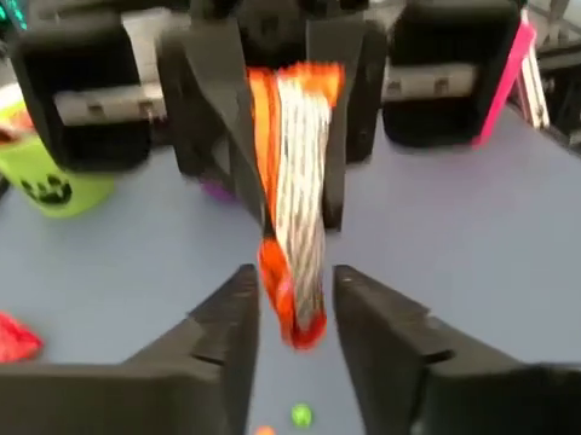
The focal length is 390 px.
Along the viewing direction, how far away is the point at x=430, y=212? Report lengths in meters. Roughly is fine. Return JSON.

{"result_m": 0.42}

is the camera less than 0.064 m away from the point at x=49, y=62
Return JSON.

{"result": false}

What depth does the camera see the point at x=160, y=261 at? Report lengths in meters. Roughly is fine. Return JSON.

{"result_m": 0.41}

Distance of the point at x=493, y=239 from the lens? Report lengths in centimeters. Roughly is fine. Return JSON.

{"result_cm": 38}

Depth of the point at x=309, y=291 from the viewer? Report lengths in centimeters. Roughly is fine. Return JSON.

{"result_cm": 10}

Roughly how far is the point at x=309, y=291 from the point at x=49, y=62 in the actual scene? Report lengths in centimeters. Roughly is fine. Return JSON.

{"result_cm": 13}

